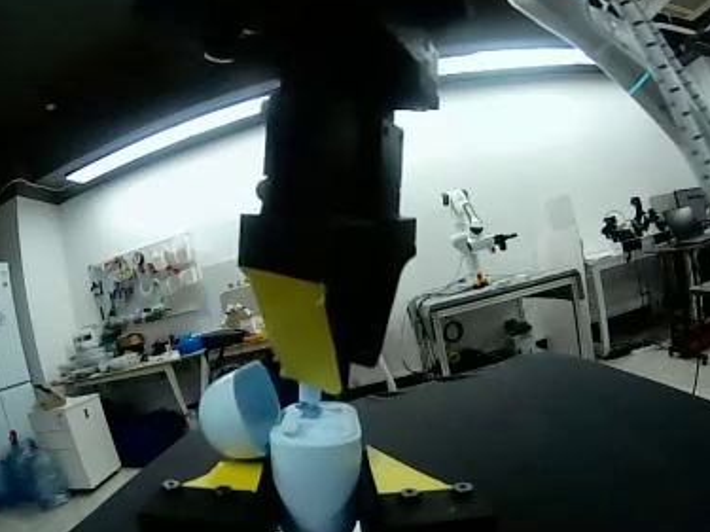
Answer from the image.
I want to know how far the open light-blue earbud case seen at (315, 496) is from the camera.
0.09m
I want to know how far the spot at (519, 260) is from the camera.
2.95m
I want to know how far the spot at (53, 330) is from the camera.
2.82m
I want to know how far the spot at (84, 25) is from the camera.
2.10m
